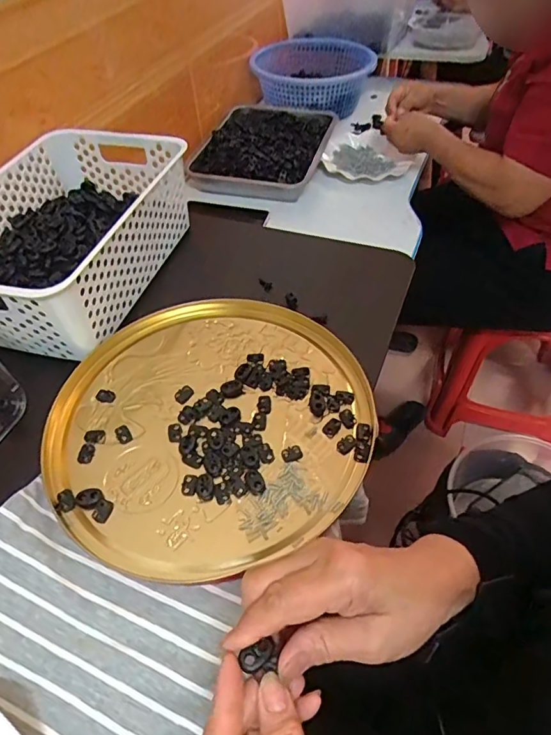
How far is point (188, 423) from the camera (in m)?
0.45
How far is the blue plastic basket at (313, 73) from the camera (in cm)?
113.5
